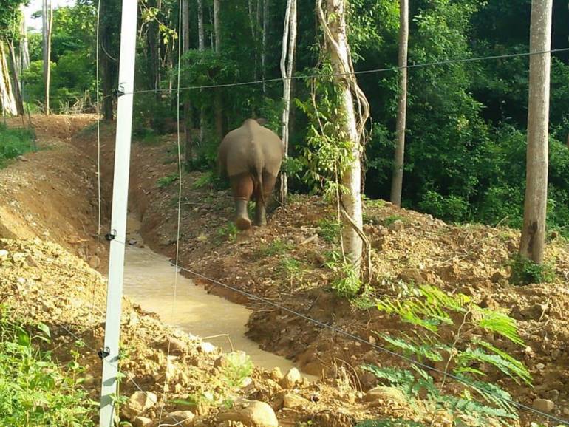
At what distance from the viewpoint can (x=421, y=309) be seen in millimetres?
4102

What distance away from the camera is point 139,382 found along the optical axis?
4867mm

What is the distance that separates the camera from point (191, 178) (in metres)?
16.9

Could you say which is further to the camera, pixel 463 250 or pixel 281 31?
pixel 281 31

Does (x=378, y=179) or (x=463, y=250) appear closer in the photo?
(x=463, y=250)

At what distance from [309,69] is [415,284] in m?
5.83

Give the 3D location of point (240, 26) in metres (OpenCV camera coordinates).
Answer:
(-0.90, -3.80, 14.84)

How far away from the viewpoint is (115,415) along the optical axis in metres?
4.25

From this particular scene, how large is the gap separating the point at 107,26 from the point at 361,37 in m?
12.5

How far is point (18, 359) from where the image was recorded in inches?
195

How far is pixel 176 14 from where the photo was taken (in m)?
20.5

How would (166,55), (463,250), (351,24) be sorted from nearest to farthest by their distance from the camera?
1. (463,250)
2. (351,24)
3. (166,55)

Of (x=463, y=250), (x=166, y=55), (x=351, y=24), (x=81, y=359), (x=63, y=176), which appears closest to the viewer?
(x=81, y=359)

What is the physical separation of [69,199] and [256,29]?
5170mm

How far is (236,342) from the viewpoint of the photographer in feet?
27.0

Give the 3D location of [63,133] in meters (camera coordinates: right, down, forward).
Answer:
(-7.96, -2.89, 26.28)

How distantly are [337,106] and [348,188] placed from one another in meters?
0.92

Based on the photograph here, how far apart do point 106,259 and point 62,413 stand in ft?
28.8

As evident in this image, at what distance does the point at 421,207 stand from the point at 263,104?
5205 millimetres

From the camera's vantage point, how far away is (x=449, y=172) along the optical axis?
1667 cm

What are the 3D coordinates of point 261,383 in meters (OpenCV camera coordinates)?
(-0.15, 1.16, 4.98)

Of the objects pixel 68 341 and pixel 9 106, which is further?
pixel 9 106

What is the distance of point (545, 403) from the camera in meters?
5.66
